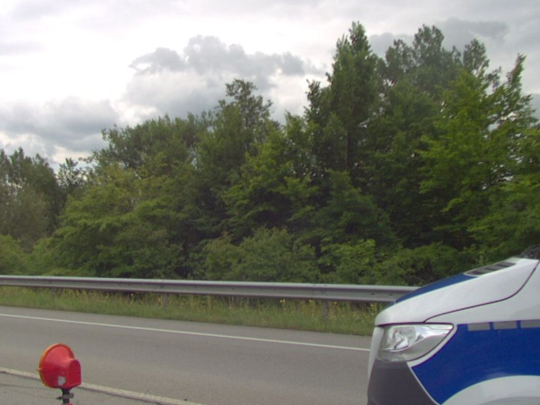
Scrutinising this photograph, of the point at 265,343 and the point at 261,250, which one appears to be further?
the point at 261,250

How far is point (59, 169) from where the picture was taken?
250 feet

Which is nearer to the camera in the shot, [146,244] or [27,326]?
[27,326]

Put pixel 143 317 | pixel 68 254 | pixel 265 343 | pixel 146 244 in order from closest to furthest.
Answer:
pixel 265 343
pixel 143 317
pixel 146 244
pixel 68 254

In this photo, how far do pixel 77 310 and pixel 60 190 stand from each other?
6314 cm

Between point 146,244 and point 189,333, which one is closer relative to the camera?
point 189,333

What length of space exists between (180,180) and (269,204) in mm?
4663

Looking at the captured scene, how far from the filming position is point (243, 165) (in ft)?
78.6

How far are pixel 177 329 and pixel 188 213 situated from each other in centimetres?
1081

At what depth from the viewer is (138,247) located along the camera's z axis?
19648 millimetres

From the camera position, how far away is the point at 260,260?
15809mm

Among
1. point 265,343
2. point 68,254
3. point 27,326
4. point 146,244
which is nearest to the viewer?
point 265,343

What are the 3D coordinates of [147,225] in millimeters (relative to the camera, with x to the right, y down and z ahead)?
(-4425, 782, 21330)

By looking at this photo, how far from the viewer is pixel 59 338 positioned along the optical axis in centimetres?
979

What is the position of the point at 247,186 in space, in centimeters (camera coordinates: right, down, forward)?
(-77, -50, 1973)

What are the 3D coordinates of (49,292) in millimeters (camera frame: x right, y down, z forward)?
(-6933, 2718, 18080)

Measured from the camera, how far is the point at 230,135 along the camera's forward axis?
71.9 ft

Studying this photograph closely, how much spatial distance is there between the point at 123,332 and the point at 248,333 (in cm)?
227

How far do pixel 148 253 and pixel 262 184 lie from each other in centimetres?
417

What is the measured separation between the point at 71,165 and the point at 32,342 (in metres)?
71.8

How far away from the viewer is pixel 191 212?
69.8ft

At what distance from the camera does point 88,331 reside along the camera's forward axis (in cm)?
1062

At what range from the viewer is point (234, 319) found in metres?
11.8
